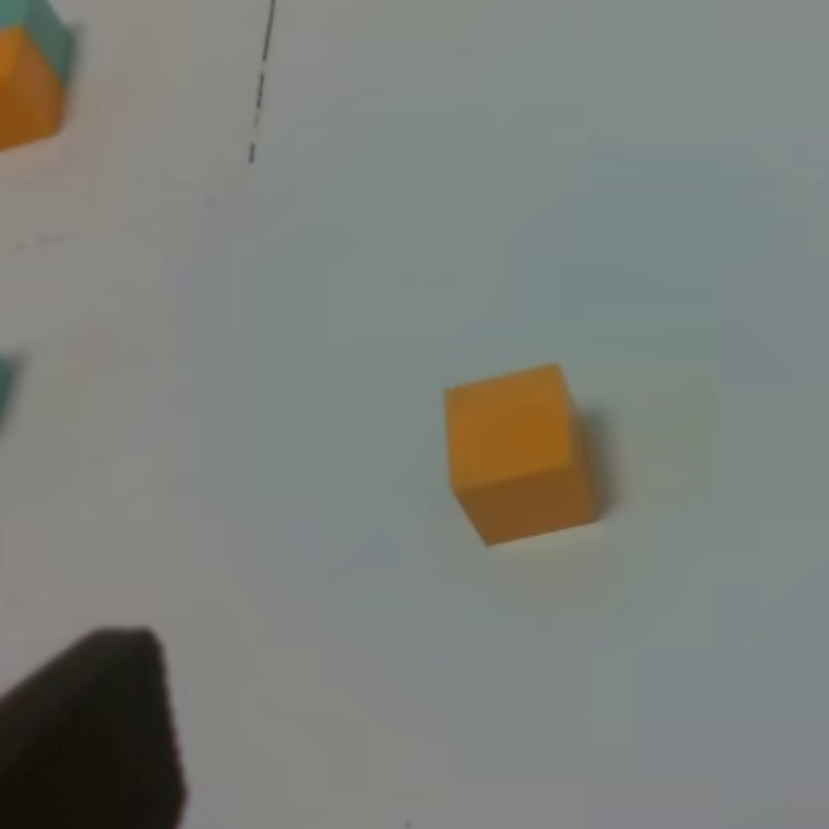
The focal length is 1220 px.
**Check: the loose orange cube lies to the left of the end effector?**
yes

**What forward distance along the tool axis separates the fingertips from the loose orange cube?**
approx. 9.5 inches

